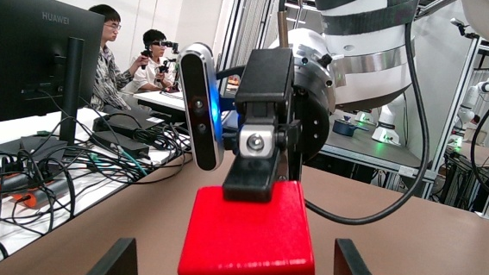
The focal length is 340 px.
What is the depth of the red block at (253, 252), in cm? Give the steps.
True size: about 6.2 cm
Edges: (182, 252), (311, 252)
Size in the image = 311 - 182 = 129 px
Distance from the camera = focal length * true size / size in the image = 340 * 6.2 / 129 = 16.3 cm
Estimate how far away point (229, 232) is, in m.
0.170
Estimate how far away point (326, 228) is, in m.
0.903
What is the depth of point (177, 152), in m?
1.255
